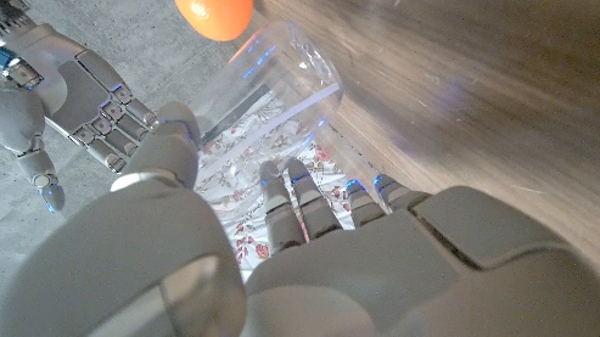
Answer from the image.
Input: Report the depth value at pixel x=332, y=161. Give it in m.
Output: around 0.701 m
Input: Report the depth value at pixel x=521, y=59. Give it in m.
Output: around 0.080 m
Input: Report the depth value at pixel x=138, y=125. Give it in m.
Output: around 0.373 m
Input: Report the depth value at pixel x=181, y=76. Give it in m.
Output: around 0.896 m
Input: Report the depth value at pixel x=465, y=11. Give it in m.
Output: around 0.087 m
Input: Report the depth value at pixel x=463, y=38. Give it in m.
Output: around 0.094 m
